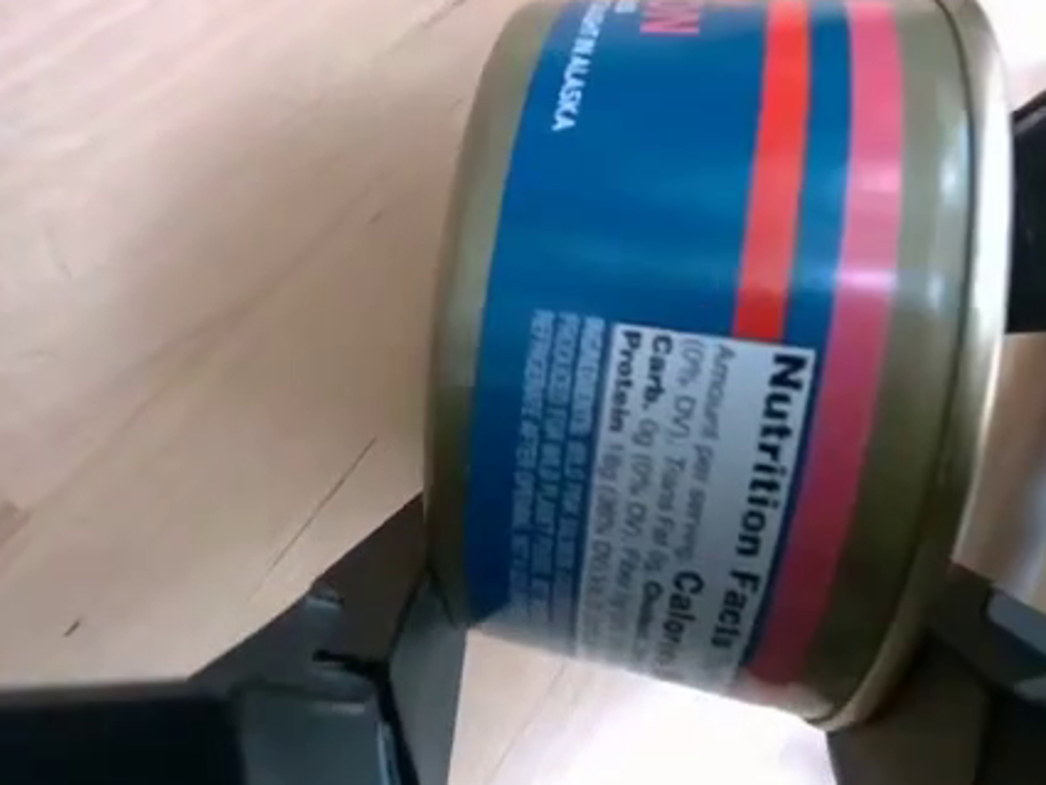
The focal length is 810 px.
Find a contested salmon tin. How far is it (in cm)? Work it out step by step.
Location: (724, 298)
Edges: (441, 308), (996, 370)
Span in pixels = √((996 − 441)² + (370 − 308)²) = 558 px
Real span ≈ 4.7 cm
Depth = focal length × real span ÷ span in pixels = 810 × 4.7 ÷ 558 = 6.8 cm
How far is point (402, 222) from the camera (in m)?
0.123
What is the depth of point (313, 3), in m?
0.110
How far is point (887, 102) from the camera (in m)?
0.069
